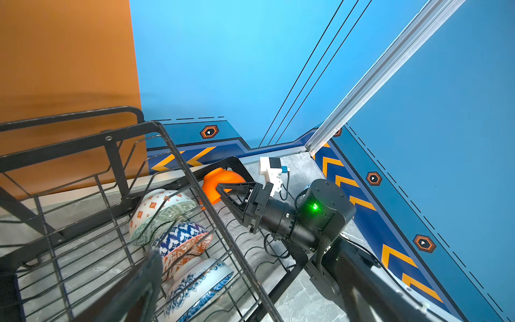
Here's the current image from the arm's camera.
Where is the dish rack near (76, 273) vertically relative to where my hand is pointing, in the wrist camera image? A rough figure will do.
20 centimetres down.
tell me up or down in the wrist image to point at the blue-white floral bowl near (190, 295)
Down.
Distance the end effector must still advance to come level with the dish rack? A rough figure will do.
12 centimetres.
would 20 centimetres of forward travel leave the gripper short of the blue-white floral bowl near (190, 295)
No.
